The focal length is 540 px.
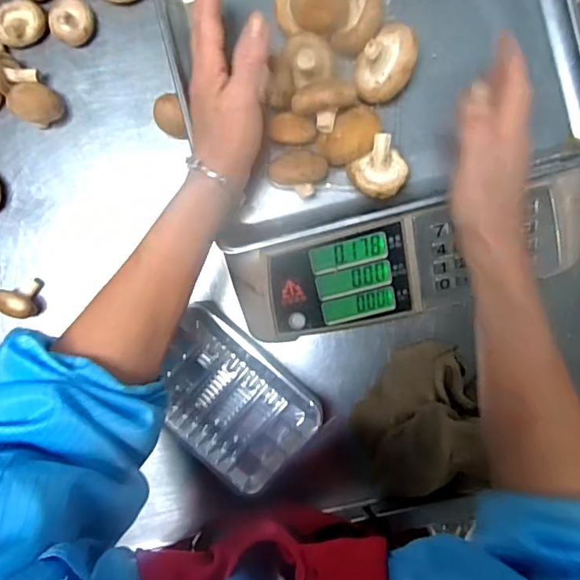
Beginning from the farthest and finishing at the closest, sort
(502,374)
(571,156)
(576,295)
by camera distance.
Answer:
(576,295) → (571,156) → (502,374)

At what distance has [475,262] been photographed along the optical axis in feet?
1.200

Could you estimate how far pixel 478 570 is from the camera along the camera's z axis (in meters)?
0.306

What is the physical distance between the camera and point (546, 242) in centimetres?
51.8

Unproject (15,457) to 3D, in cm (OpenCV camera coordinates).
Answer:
(-14.7, 9.0, 28.4)

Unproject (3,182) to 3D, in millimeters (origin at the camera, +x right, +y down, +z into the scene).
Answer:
(-310, -116, 574)

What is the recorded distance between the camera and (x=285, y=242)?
0.485 m

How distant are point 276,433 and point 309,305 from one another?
5.23 inches

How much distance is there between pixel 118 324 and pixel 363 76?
27.6cm

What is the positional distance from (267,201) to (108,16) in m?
0.296

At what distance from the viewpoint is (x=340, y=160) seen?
1.413 ft

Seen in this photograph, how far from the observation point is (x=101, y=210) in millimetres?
578

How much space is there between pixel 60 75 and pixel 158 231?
313mm

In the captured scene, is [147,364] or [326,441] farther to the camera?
[326,441]

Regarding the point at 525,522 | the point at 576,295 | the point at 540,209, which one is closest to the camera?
the point at 525,522

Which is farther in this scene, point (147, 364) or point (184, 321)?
point (184, 321)

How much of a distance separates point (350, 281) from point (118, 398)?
0.266 metres

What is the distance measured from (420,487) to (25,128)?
55.0 centimetres

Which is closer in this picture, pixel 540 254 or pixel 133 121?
pixel 540 254

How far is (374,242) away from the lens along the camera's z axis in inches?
19.89

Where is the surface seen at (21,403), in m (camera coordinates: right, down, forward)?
(-0.153, 0.065, 0.303)

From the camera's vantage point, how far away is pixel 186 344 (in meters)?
0.541

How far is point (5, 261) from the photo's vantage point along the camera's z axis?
580mm
